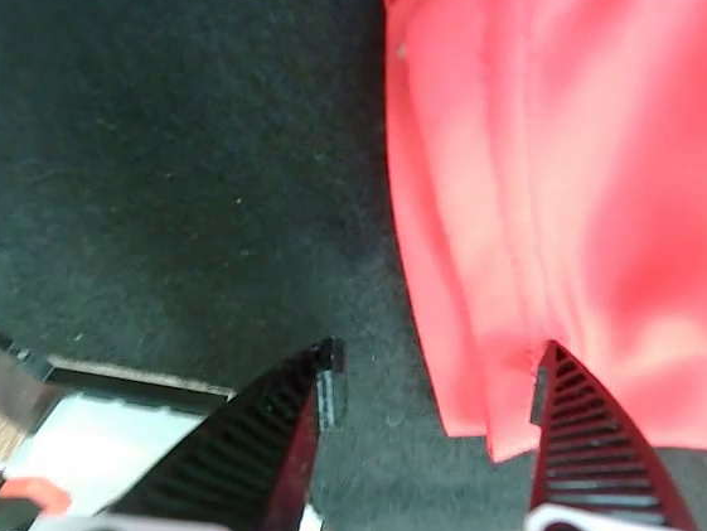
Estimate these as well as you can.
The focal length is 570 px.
> Does the point at [284, 505] sit beyond the 20 centimetres mark from the camera?
No.
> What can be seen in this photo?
Folded cloth, two gripper fingers, a dark surface and a pale object.
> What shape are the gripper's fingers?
Tapered, narrowing towards the tips.
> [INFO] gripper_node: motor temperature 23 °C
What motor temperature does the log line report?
The log reports a motor temperature of 23 °C.
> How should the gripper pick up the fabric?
Pinch an edge and lift gently.
> quick check: the point at [77, 39] or the point at [439, 365] closer to cam?
The point at [77, 39].
> What's the z-distance of the red cloth at pixel [571, 162] from the camera (cm)? Round it.
11 centimetres.
> What distance is the point at [513, 145] from the camera at (cm)? Round it.
11 centimetres.
